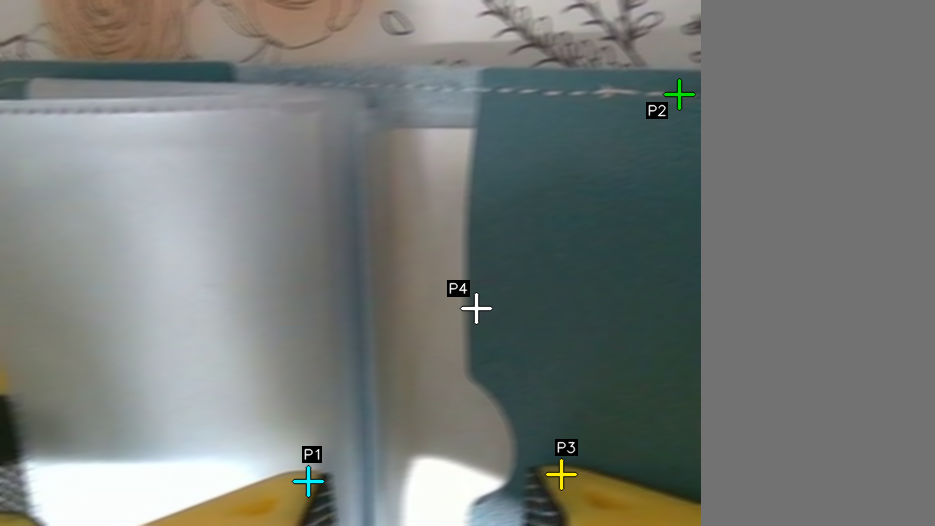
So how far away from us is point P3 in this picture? 84 mm
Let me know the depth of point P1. 86 mm
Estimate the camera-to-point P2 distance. 69 mm
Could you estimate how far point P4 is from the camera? 89 mm
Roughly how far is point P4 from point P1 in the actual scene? 31 mm
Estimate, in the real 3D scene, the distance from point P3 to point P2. 48 mm
